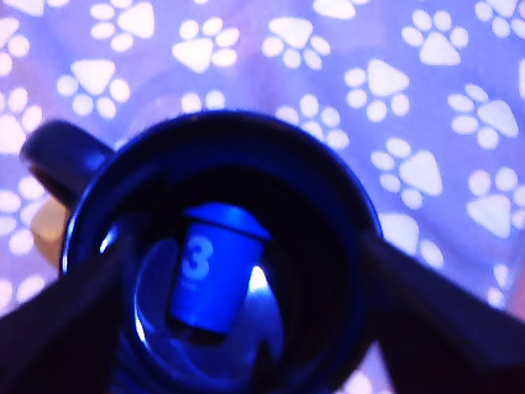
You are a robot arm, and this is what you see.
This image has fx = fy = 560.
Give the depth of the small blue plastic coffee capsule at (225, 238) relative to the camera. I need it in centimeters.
I'd estimate 20 centimeters.
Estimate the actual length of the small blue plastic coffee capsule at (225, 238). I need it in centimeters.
around 4 centimeters
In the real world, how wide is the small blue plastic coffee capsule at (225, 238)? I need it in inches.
Somewhere near 1 inch.
